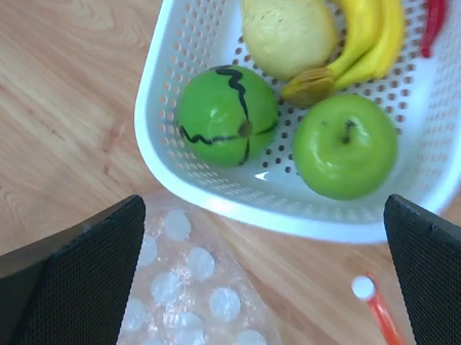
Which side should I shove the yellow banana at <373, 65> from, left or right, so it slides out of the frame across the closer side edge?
Left
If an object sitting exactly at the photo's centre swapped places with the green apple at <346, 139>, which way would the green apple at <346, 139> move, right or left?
Left
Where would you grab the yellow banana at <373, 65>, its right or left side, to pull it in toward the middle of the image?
Left
